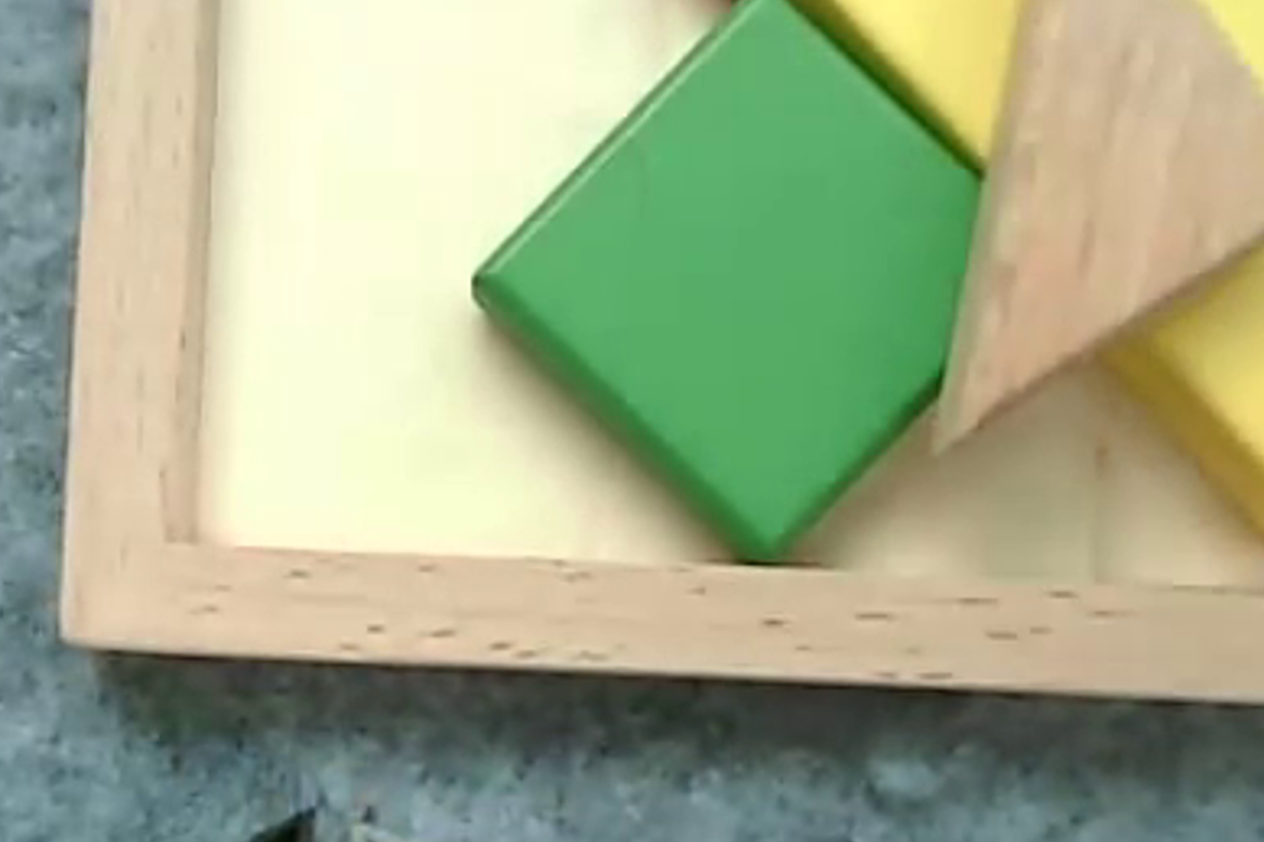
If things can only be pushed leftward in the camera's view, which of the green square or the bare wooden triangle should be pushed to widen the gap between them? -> the green square
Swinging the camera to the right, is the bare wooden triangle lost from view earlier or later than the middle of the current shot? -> later
